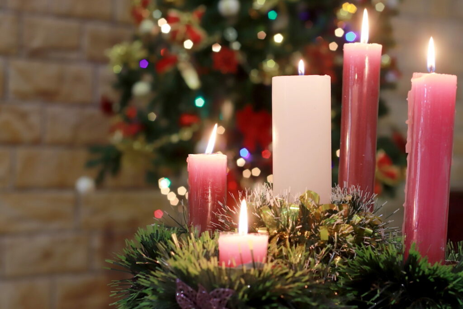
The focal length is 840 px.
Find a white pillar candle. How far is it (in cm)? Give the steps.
Location: (302, 134)
Endpoints: (301, 60), (302, 192)
Size in the image = √((302 - 301)² + (192 - 60)²) = 132 px
True size ≈ 14.6 cm
Distance from the camera = focal length · true size / size in the image = 840 · 14.6 / 132 = 92.9 cm
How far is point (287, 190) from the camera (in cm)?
93.6
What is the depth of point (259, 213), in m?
0.90
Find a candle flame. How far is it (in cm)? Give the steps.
Location: (431, 56)
Endpoints: (431, 36), (431, 72)
Size in the image = 72 - 36 = 36 px
True size ≈ 4.1 cm
Distance from the camera = focal length · true size / size in the image = 840 · 4.1 / 36 = 95.7 cm
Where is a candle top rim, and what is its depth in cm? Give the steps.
Location: (308, 75)
Endpoints: (271, 77), (330, 76)
Size in the image = √((330 - 271)² + (77 - 76)²) = 59 px
True size ≈ 6.5 cm
Distance from the camera = focal length · true size / size in the image = 840 · 6.5 / 59 = 92.5 cm
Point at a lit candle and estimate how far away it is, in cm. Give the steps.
Location: (428, 159)
Endpoints: (428, 259), (432, 41)
Size in the image = √((432 - 428)² + (259 - 41)²) = 218 px
True size ≈ 22.3 cm
Distance from the camera = focal length · true size / size in the image = 840 · 22.3 / 218 = 85.9 cm
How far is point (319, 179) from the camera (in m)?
0.94
